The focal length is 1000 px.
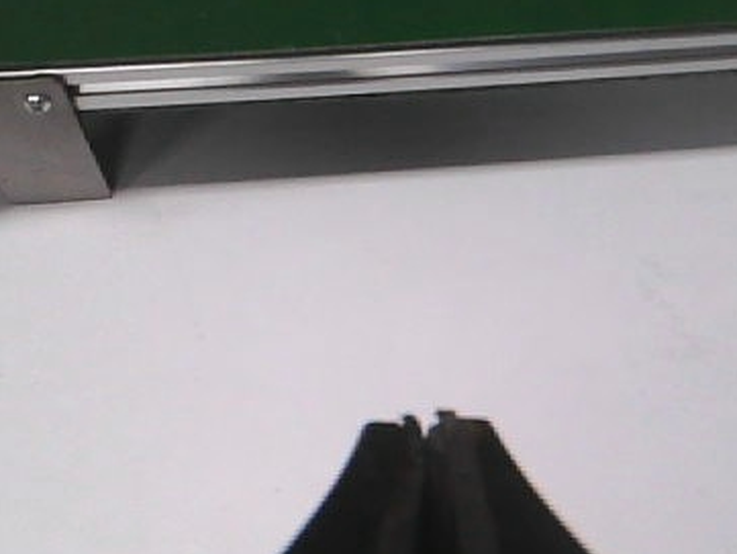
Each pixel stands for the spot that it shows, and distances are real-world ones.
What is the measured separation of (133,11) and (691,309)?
0.662 feet

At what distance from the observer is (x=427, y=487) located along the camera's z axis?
4.26 inches

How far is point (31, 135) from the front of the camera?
311 millimetres

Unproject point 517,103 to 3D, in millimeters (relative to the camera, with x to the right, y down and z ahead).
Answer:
(56, -65, 369)

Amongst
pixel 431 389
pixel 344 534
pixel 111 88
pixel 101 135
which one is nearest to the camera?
pixel 344 534

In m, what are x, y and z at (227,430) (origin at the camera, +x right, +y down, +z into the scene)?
(-0.044, 0.048, 0.317)

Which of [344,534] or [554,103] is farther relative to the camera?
[554,103]

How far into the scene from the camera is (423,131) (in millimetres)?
363

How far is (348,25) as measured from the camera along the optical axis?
295 millimetres

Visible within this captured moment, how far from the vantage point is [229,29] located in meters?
0.294

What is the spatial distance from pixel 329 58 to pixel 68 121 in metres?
0.081

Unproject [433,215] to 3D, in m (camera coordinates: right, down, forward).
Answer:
(0.023, -0.021, 0.348)

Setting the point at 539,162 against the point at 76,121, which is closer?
the point at 76,121

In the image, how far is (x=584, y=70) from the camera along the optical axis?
1.001ft

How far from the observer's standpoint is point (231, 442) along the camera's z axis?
12.40 inches

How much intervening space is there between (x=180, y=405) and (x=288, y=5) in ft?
0.419

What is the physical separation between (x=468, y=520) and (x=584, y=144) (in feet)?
0.943

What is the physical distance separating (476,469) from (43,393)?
0.246m

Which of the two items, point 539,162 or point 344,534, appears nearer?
point 344,534

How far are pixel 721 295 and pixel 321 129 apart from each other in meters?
0.152

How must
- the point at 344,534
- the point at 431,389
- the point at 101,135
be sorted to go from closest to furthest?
the point at 344,534, the point at 431,389, the point at 101,135

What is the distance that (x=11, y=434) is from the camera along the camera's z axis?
1.036ft

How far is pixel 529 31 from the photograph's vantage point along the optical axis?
29.5 cm
